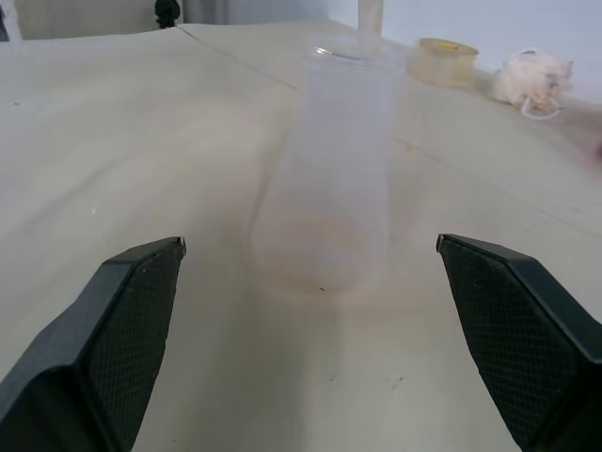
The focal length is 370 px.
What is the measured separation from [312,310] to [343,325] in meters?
0.020

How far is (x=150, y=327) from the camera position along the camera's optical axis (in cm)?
7.6

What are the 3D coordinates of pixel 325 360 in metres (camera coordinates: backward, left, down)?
(-0.193, -0.016, 0.070)

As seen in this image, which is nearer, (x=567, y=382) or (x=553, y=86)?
(x=567, y=382)

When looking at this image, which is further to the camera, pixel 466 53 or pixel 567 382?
pixel 466 53

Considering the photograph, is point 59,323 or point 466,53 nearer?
point 59,323

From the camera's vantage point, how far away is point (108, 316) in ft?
0.201

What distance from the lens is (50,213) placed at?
0.867ft

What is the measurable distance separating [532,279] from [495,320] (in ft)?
0.039

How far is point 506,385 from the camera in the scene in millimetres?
72

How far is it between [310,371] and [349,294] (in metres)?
0.059

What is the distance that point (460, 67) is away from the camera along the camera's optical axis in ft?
1.987

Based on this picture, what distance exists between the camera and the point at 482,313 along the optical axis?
3.18 inches

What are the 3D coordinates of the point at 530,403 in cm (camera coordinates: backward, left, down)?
(-6.6, -4.2, 3.2)

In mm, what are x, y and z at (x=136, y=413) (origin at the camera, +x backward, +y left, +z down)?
(-69, 30, 35)

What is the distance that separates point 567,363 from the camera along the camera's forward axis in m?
0.058

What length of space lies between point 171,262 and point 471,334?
7.4cm

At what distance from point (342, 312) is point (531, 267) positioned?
0.153 metres

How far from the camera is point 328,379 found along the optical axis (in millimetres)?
184

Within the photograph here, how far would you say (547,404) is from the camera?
6.2cm
